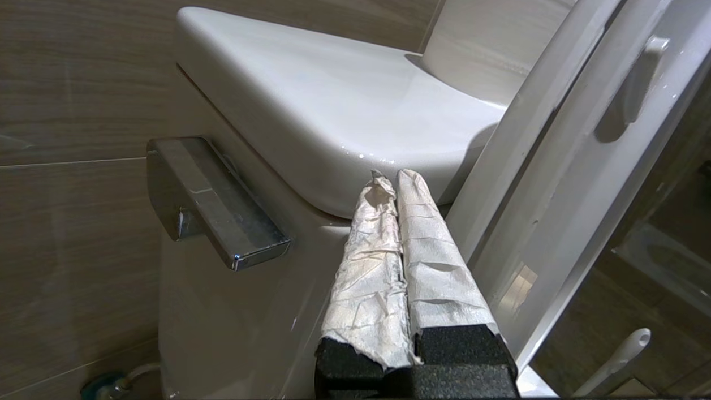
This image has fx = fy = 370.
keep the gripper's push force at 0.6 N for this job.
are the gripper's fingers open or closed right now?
the gripper is closed, with its two fingers together.
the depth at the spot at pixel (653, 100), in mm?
131
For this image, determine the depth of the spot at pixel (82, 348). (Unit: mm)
453
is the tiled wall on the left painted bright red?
no, it's brownish
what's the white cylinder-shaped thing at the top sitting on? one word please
lid
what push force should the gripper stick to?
0.6 N
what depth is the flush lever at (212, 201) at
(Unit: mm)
152
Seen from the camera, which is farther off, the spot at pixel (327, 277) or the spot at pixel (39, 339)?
spot at pixel (39, 339)
